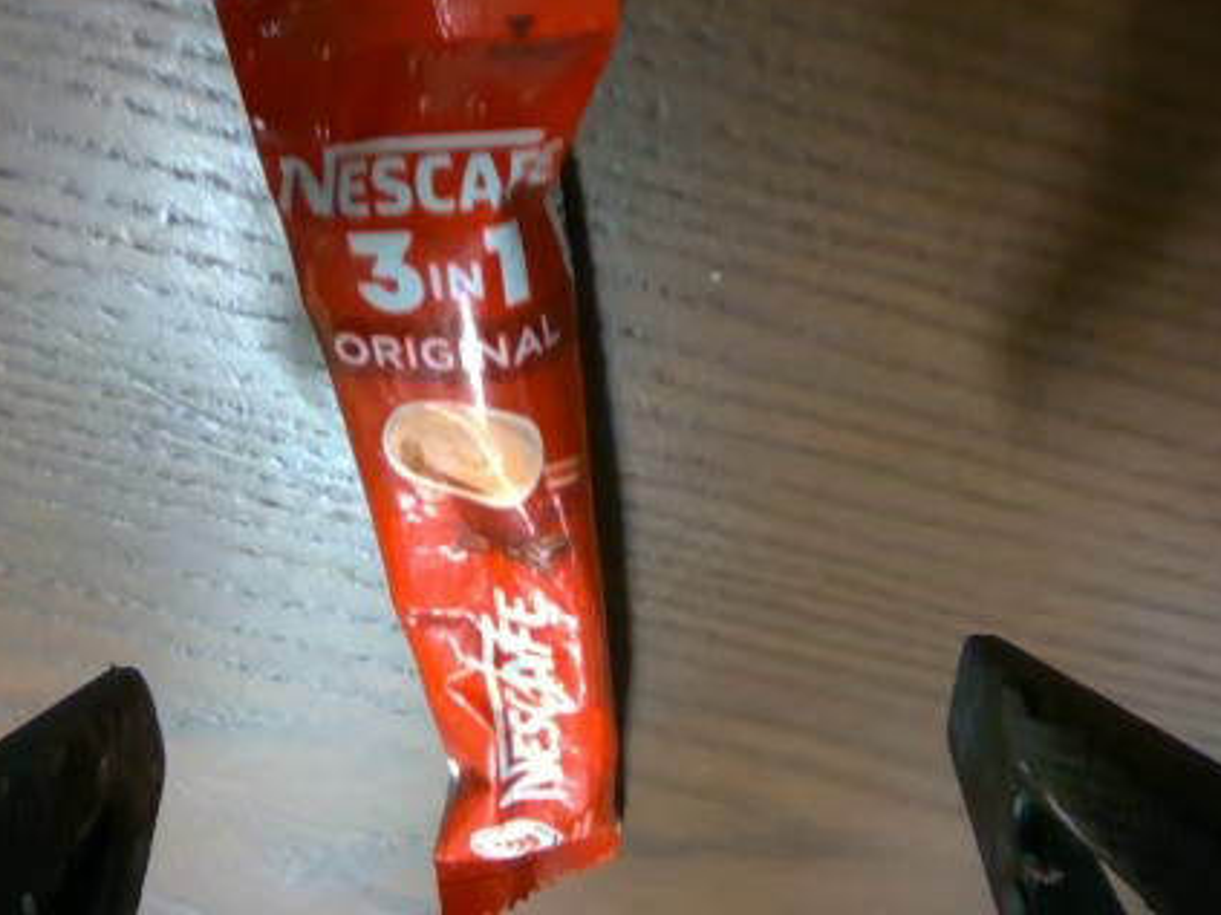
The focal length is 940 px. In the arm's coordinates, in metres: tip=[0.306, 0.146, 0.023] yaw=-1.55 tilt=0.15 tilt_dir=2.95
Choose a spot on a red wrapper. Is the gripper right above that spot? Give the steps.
Red wrapper: pixel (414, 64)
Spot straight below the gripper: (537, 572)
Gap right in the picture ≈ -0.011 m
Gap up in the picture ≈ 0.062 m
Picture right, in the arm's axes = (cos(yaw), sin(yaw)) = (cos(-1.55), sin(-1.55)) = (0.021, -1.000)
Picture up, in the arm's axes = (-sin(yaw), cos(yaw)) = (1.000, 0.021)
Move = gap right × picture right + gap up × picture up = -0.011 × (0.021, -1.000) + 0.062 × (1.000, 0.021) = (0.062, 0.012) m
Goal = tip + move = (0.306, 0.146) + (0.062, 0.012) = (0.368, 0.158) m
Distance to move = √(0.062² + 0.012²) = 0.063 m
Lined up (within 0.02 m)? 0.063 ≥ 0.02, so no
